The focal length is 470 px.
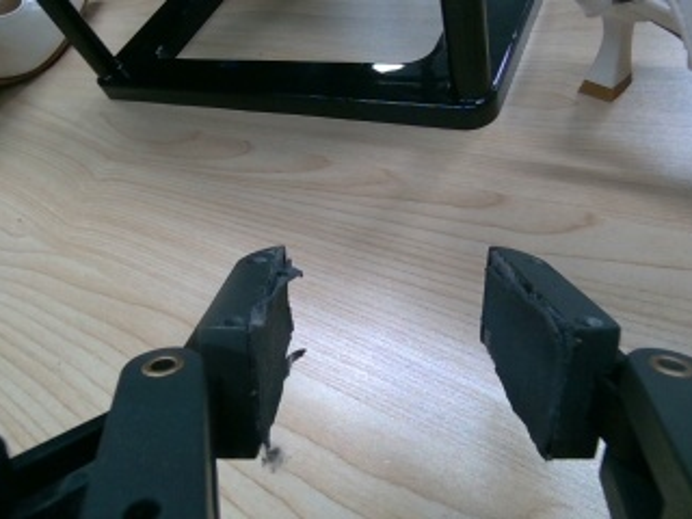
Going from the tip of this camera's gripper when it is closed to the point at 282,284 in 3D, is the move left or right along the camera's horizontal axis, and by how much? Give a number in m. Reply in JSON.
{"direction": "left", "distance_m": 0.022}

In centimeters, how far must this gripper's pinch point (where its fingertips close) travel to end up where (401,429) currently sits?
6.2

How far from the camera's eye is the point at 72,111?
332mm

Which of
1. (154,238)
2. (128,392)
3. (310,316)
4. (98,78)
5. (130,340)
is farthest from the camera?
(98,78)

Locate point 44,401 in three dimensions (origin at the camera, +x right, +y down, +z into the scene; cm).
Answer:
(-12.9, 6.1, 20.1)

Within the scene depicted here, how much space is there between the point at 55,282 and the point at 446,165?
20.2cm

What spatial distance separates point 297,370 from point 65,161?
9.00 inches

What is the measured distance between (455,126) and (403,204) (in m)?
0.046

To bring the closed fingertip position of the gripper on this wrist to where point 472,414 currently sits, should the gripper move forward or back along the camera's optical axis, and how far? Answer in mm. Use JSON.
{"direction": "forward", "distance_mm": 34}

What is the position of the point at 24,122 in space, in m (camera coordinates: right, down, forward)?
(-0.236, -0.101, 0.345)

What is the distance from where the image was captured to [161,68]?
0.991ft

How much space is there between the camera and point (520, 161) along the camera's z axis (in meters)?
0.193

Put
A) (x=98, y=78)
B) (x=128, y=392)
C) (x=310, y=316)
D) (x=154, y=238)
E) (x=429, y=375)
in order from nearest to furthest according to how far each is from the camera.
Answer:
(x=128, y=392)
(x=429, y=375)
(x=310, y=316)
(x=154, y=238)
(x=98, y=78)

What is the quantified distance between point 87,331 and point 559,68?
247 millimetres

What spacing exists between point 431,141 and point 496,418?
0.124 metres

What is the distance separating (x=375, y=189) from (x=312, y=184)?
0.104 feet

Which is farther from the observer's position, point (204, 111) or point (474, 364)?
point (204, 111)

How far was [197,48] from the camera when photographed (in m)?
0.324

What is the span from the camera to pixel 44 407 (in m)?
0.199

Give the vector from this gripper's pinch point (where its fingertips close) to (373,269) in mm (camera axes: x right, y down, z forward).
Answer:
(1, -3, 74)

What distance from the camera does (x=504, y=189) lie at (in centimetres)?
18.8

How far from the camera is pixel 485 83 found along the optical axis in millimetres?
197

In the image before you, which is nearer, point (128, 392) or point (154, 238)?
point (128, 392)

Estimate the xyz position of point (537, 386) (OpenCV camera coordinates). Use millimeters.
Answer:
(32, 21, 78)

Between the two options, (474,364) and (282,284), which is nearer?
(282,284)

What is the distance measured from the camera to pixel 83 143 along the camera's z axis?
0.304 meters

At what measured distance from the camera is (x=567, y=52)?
0.218 m
